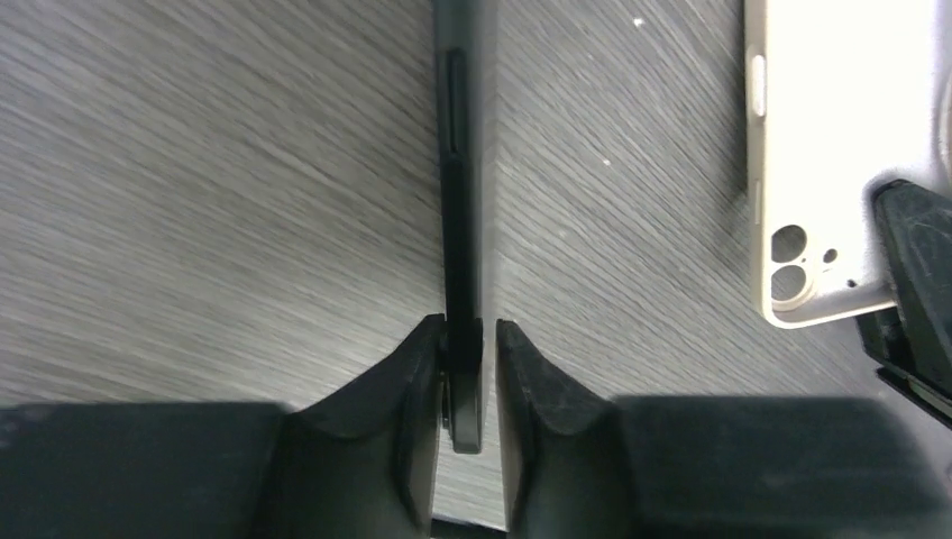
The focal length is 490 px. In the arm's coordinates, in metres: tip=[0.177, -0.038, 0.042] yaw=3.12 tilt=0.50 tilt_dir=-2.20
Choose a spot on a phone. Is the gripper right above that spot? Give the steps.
Phone: at (848, 58)
Spot straight below the gripper: (465, 330)
Error right in the picture: about 0.147 m
Error up in the picture: about 0.075 m
Picture right, in the arm's axes = (cos(yaw), sin(yaw)) = (cos(3.12), sin(3.12)) = (-1.000, 0.022)
Picture up, in the arm's axes = (-sin(yaw), cos(yaw)) = (-0.022, -1.000)
Move = error right * picture right + error up * picture up = 0.147 * (-1.000, 0.022) + 0.075 * (-0.022, -1.000) = (-0.149, -0.072) m
Target = tip + move = (0.177, -0.038) + (-0.149, -0.072) = (0.028, -0.110) m
Length of the move = sqrt((-0.149)^2 + (-0.072)^2) = 0.165 m
Lined up (within 0.02 m)? 0.165 >= 0.02, so no
